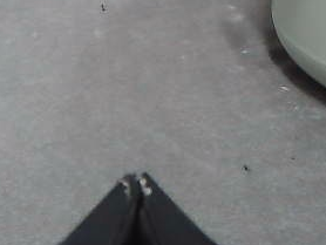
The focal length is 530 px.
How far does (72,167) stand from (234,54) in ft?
0.547

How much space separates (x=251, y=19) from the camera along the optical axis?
0.463 m

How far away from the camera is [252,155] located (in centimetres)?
32.1

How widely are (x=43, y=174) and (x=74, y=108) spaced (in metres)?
0.067

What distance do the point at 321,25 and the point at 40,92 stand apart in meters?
0.202

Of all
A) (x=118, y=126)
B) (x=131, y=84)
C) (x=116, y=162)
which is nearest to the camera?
(x=116, y=162)

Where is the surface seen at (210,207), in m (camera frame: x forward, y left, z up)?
(0.290, -0.025, -0.045)

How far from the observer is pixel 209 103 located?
1.202ft

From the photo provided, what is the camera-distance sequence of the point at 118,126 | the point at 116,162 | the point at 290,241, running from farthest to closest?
the point at 118,126 → the point at 116,162 → the point at 290,241

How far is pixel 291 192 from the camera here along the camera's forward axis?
0.295 m

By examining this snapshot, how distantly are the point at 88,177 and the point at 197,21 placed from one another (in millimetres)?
208

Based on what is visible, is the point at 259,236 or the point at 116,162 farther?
the point at 116,162

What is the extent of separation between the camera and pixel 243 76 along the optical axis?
0.391m

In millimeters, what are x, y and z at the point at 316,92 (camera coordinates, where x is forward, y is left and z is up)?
(369, -104, 21)

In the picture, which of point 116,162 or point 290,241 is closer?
point 290,241

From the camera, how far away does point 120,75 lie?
40.3 centimetres

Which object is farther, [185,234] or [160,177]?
[160,177]

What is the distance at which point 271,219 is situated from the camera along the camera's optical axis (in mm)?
281

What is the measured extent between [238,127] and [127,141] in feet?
0.235

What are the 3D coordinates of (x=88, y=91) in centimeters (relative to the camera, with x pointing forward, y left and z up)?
(38.8, 5.5, 2.3)

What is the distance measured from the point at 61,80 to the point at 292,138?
0.580 feet

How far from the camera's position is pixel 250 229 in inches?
10.90

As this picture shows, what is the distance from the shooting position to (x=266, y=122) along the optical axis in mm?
345
